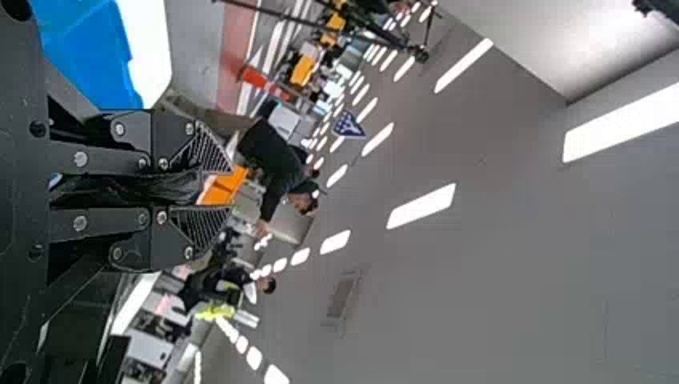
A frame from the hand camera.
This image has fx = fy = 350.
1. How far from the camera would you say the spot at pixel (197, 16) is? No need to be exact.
about 2.7 metres
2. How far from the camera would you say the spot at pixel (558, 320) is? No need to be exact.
about 1.8 metres
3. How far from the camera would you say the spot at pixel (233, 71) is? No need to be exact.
about 4.3 metres
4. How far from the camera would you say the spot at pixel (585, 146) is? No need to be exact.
about 2.2 metres
